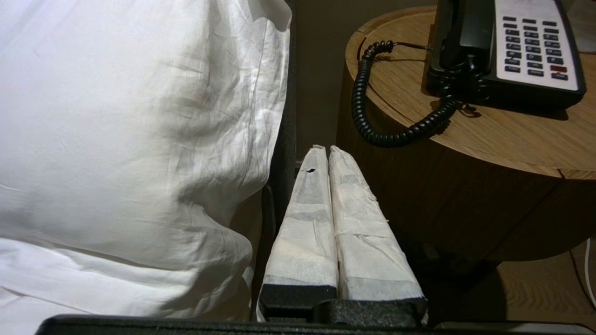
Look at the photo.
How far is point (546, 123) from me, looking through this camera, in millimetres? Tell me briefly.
Measured from the camera, point (546, 123) is 326 mm away.
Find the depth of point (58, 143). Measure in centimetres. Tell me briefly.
Point (58, 143) lies at roughly 22.0 cm from the camera.
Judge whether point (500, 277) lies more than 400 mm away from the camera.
Yes
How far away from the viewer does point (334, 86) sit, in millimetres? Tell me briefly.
Point (334, 86) sits 770 mm from the camera.
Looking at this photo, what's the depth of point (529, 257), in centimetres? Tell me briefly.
From the lens, point (529, 257) is about 37.6 cm away.
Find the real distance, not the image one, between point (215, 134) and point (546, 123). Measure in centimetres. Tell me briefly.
Going straight from point (215, 134) to point (546, 123) covers 34.6 cm.
